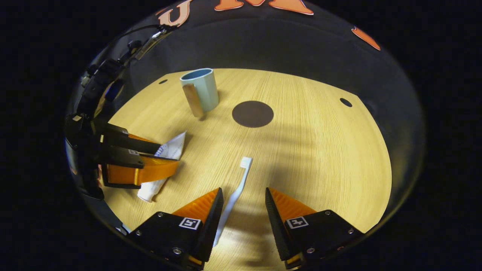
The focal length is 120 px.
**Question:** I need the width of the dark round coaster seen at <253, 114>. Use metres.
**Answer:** About 0.090 metres across.

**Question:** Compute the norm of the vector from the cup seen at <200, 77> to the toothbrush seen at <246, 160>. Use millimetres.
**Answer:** It's about 195 millimetres.

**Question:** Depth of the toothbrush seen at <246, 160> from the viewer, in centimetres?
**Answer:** 18.8 centimetres or so.

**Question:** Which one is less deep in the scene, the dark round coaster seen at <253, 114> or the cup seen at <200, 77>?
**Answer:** The cup sits closer.

